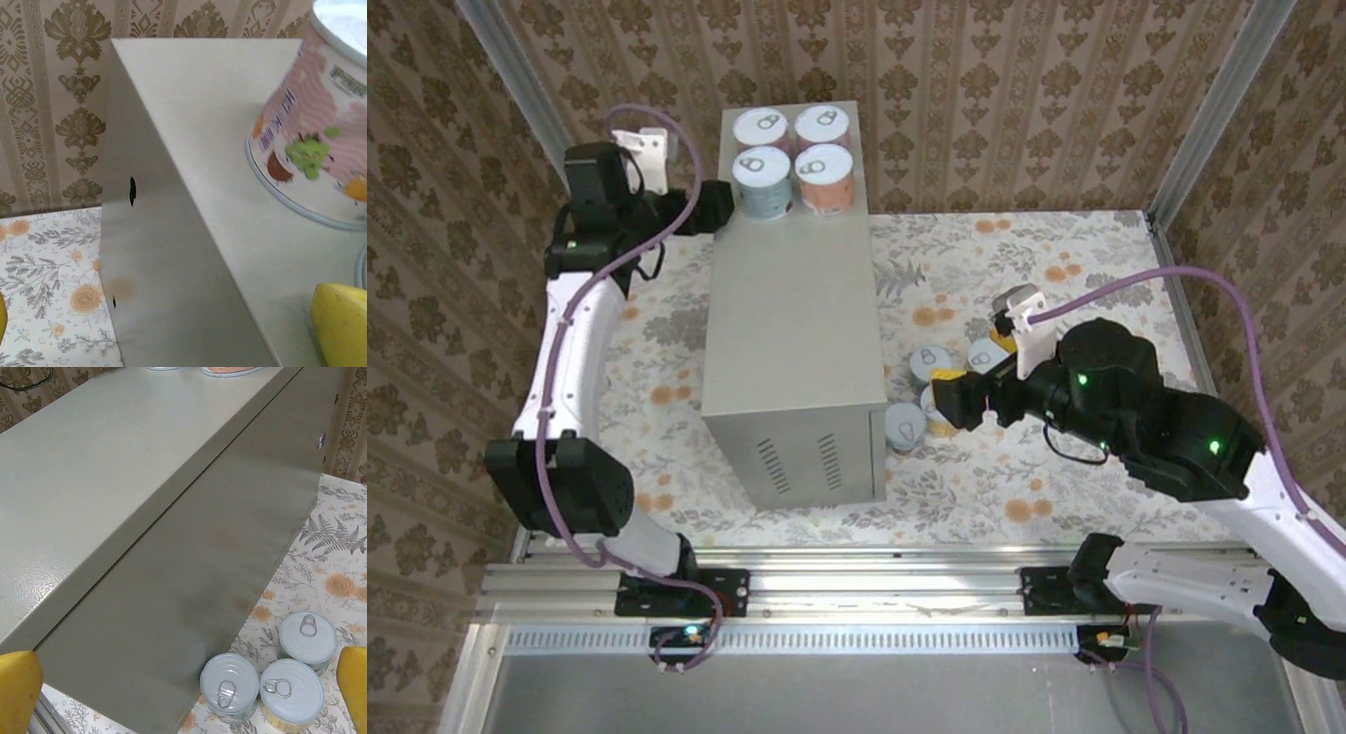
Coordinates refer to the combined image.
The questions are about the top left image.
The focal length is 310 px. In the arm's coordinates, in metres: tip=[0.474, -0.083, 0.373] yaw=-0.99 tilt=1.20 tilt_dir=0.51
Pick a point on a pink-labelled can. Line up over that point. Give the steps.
Pink-labelled can: pixel (327, 142)
Going straight down, the gripper lands at: (157, 303)
Offset right in the image ~ 0.054 m
Offset up in the image ~ 0.044 m
Image right, in the arm's axes = (cos(yaw), sin(yaw)) = (cos(-0.99), sin(-0.99)) = (0.549, -0.836)
Image up, in the arm's axes = (-sin(yaw), cos(yaw)) = (0.836, 0.549)
Move = offset right * image right + offset up * image up = 0.054 * (0.549, -0.836) + 0.044 * (0.836, 0.549) = (0.066, -0.021) m
New position = tip + move = (0.474, -0.083) + (0.066, -0.021) = (0.540, -0.104) m
Length of the move = sqrt(0.066**2 + (-0.021)**2) = 0.069 m
Lined up before the move (within 0.02 m)? 0.069 >= 0.02, so no
